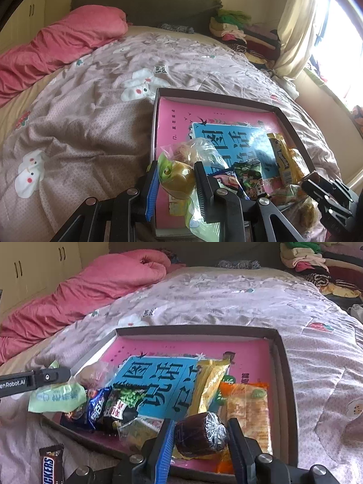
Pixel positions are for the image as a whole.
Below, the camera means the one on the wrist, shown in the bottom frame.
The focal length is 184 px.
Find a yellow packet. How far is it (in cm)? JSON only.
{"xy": [211, 382], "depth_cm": 18.1}
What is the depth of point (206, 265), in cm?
173.0
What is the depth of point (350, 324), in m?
0.367
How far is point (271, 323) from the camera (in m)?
0.373
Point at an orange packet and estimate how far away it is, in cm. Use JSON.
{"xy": [248, 414], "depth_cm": 15.4}
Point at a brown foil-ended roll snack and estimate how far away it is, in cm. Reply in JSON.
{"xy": [201, 434], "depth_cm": 10.4}
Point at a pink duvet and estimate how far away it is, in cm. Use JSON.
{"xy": [84, 298], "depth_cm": 60.2}
